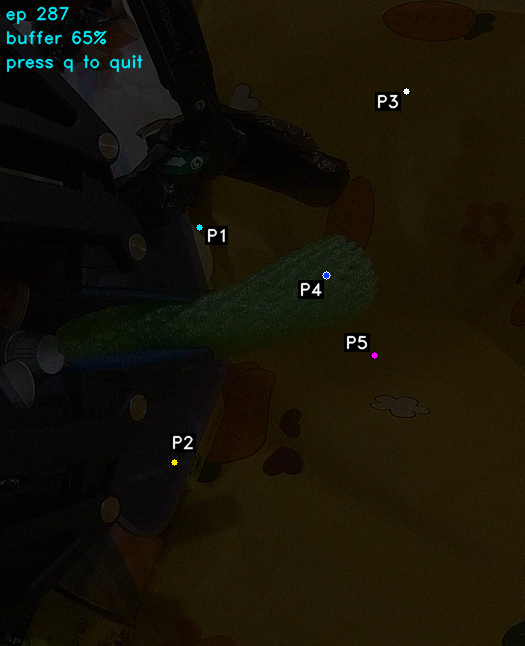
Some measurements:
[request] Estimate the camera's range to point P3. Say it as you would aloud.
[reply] Three hundred seventy-nine millimetres.
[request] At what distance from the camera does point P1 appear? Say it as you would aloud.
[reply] Five hundred fifty-four millimetres.
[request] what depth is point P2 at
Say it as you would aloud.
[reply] Two hundred sixty-seven millimetres.
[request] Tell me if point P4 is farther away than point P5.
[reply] Nope.
